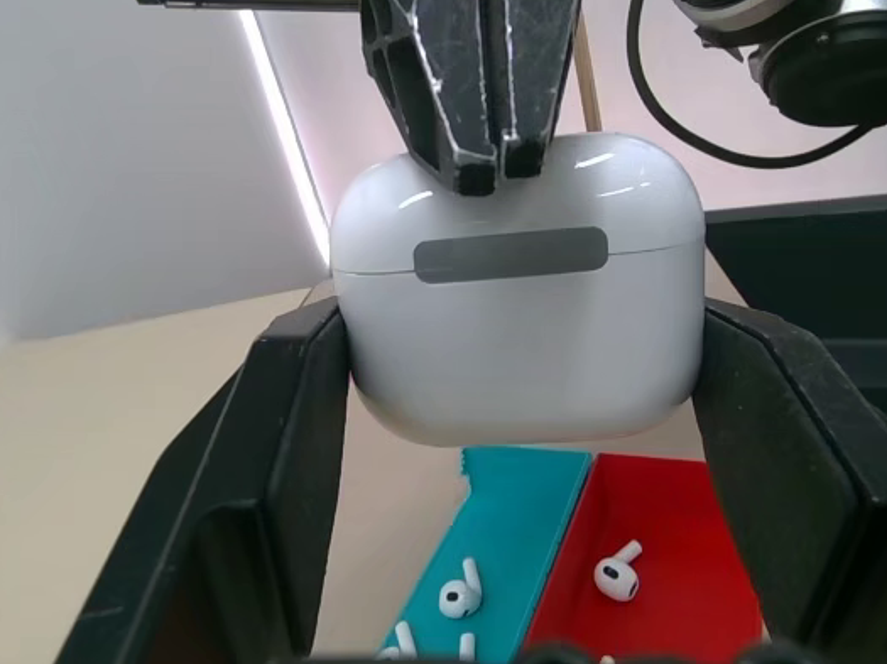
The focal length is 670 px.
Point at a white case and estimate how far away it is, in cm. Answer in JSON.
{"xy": [533, 311], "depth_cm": 8.7}
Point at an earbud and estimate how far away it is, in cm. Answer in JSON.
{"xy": [615, 578], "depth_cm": 27.0}
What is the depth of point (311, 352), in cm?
8.1
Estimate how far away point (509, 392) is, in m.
0.091
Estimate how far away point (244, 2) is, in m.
0.127
